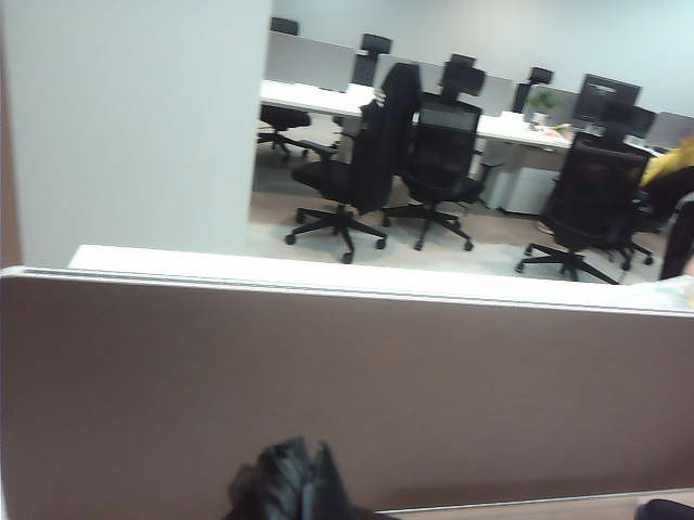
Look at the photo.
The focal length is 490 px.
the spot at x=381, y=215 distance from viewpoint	12.5 feet.
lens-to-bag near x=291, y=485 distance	0.3 feet.
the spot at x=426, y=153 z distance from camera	10.9 feet.
